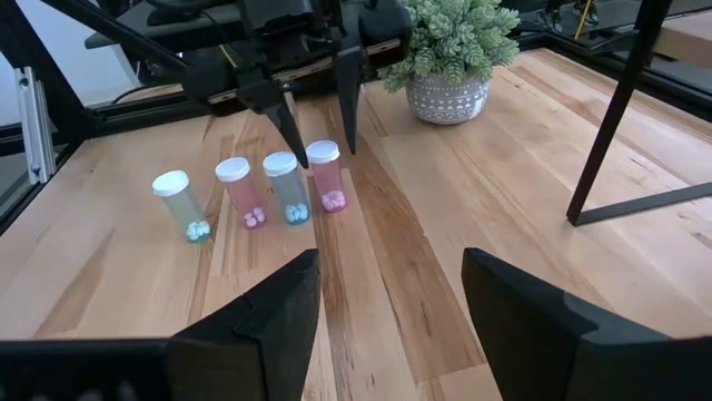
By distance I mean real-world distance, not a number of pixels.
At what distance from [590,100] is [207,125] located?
49.7 centimetres

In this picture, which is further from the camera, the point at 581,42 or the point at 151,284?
the point at 581,42

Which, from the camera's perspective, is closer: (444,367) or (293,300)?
(293,300)

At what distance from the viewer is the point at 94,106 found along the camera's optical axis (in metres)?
0.54

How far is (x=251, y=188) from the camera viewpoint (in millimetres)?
308

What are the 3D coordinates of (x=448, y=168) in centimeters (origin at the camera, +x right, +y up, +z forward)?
(8.4, 3.2, 35.6)

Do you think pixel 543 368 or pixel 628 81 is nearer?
pixel 543 368

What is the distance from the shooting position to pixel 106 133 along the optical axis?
20.42 inches

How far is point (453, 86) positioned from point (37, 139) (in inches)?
19.89

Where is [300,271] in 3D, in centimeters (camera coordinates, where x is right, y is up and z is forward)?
(-1.5, -1.7, 8.7)

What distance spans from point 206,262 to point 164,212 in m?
0.10

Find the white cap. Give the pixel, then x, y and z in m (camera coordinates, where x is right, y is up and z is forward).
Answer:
(323, 152), at (-0.033, 0.040, 0.295)

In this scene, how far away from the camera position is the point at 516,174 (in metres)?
0.34

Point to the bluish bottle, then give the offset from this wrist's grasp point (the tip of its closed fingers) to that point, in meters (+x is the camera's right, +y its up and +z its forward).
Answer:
(287, 186), offset (-0.073, 0.030, 0.186)

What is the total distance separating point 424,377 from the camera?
204 mm

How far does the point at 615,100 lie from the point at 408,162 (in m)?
0.19

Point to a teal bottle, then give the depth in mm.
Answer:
(183, 205), 296 mm

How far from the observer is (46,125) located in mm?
459

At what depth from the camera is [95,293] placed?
28.4cm

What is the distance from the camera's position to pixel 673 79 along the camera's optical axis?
40.4 centimetres
